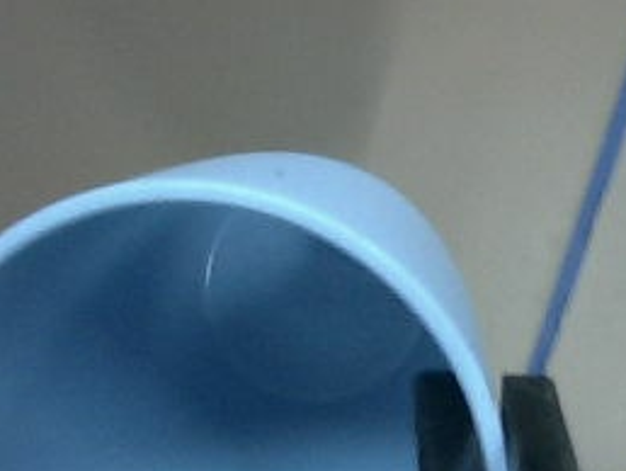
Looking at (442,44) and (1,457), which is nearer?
(1,457)

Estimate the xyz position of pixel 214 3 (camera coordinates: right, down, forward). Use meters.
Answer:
(-0.023, -0.055, 0.268)

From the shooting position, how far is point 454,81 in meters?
0.312

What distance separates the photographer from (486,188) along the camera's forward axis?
0.333 metres

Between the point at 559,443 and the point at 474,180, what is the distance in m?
0.201

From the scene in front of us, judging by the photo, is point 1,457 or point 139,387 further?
point 139,387

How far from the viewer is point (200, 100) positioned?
27.6 cm

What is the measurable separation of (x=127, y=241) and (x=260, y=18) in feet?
0.287

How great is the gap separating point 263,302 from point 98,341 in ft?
0.175

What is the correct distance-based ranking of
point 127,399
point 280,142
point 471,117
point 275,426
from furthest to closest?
point 471,117 > point 280,142 > point 275,426 > point 127,399

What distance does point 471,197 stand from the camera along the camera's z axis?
13.07 inches

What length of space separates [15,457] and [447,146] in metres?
0.176

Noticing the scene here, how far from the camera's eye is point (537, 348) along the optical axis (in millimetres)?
371

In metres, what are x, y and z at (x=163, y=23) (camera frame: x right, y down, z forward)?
(-0.034, -0.049, 0.263)

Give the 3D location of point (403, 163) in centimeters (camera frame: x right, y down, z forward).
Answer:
(2.5, -2.0, 31.4)

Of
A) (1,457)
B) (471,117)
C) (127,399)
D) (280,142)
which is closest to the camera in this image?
(1,457)

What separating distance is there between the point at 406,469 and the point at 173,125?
0.102 m

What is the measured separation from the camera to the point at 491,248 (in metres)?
0.344

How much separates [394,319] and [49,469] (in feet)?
0.311

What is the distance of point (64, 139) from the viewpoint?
26.3 cm

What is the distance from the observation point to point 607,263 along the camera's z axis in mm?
373

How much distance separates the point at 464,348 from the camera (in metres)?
0.140

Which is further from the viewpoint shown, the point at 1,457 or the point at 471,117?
the point at 471,117
